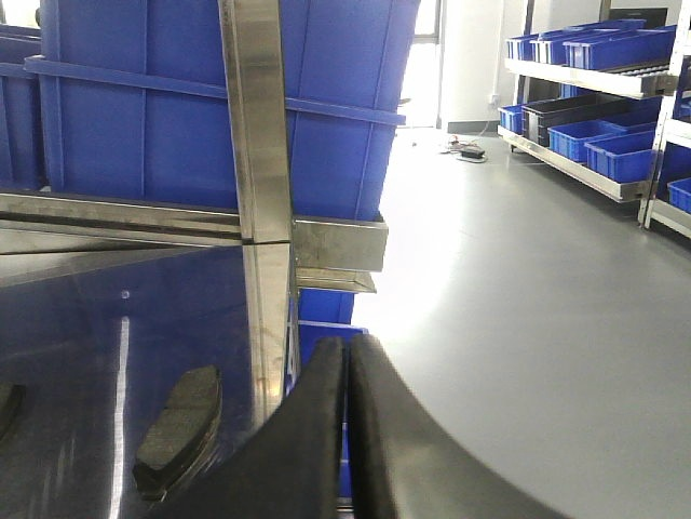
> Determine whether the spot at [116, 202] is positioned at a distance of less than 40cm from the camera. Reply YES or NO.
NO
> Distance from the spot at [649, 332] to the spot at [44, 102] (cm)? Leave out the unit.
217
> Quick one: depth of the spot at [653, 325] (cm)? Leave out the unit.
214
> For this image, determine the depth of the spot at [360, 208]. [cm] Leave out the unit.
77
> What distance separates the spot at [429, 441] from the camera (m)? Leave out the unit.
0.08
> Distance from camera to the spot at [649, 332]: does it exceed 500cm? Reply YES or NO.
NO
